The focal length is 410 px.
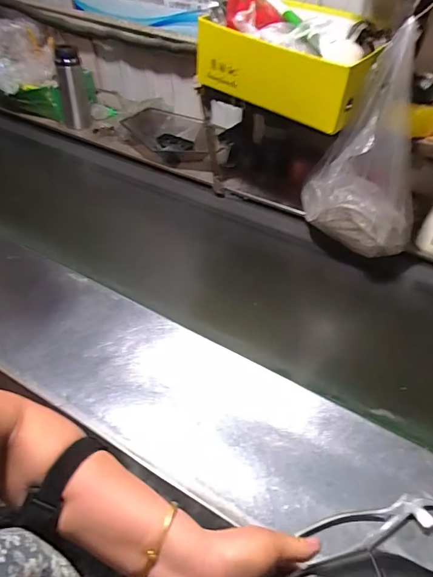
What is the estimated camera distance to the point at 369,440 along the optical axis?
0.580 meters

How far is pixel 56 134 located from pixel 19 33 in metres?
0.346

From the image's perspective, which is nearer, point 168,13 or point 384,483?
point 384,483

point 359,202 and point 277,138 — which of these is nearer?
point 359,202

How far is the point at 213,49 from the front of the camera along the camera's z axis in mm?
826

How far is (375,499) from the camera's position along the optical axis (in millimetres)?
526

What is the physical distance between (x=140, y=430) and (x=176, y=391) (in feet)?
0.256

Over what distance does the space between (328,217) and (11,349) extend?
0.633m

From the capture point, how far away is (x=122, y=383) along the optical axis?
638 millimetres

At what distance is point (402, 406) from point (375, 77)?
1.826 feet

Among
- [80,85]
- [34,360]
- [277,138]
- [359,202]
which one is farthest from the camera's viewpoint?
[80,85]

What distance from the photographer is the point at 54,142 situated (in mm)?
1264

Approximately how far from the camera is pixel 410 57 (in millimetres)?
688

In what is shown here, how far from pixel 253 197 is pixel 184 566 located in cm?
88.7

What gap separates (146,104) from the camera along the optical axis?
4.070ft

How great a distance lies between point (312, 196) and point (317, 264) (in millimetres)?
159

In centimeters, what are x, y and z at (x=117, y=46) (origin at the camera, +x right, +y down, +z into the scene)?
(-29.5, -72.1, 122.7)

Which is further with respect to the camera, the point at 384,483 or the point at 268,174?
the point at 268,174

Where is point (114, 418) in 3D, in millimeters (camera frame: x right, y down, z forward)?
(-147, 188, 595)

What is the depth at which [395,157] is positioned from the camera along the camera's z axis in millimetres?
733

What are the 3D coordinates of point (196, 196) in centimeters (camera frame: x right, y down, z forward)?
(-5.3, -24.3, 108.2)

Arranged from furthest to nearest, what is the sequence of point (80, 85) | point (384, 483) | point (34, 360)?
point (80, 85), point (34, 360), point (384, 483)

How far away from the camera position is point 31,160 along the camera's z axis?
129.3 centimetres
